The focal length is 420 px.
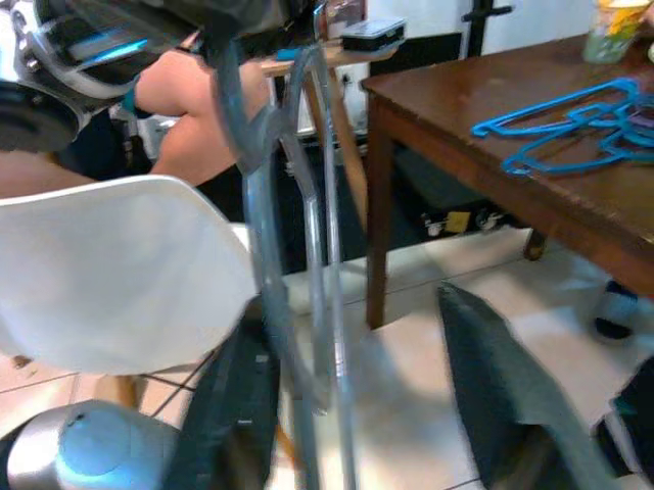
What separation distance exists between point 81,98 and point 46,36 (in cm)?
4.1

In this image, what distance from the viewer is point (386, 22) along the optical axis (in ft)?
2.92

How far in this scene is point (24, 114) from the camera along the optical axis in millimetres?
247

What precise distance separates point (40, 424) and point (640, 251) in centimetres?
53.9

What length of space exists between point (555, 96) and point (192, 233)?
1.933ft

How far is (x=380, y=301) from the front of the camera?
1.04 m

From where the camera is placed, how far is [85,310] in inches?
20.11

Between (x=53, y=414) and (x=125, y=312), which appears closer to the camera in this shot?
(x=53, y=414)

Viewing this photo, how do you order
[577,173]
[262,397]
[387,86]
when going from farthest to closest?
[387,86] → [577,173] → [262,397]

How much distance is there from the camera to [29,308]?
1.618ft

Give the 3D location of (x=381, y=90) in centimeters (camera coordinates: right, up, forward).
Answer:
(10.1, 28.0, 76.4)

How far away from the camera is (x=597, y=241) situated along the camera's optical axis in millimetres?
414

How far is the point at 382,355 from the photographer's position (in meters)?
1.04

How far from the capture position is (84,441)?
312 mm

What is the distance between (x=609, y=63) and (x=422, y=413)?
0.79 meters

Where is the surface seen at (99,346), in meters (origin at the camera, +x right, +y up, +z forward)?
(-0.309, -0.144, 0.554)

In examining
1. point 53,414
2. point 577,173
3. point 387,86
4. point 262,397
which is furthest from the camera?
point 387,86

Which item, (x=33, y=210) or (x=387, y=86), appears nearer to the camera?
(x=33, y=210)

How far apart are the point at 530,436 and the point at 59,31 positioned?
27.3cm

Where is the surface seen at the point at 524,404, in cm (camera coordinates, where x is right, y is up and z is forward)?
(3.3, -2.8, 6.9)

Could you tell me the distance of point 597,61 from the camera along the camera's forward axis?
2.653 feet

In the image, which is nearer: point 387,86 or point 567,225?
point 567,225

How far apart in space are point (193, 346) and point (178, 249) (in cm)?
18.2
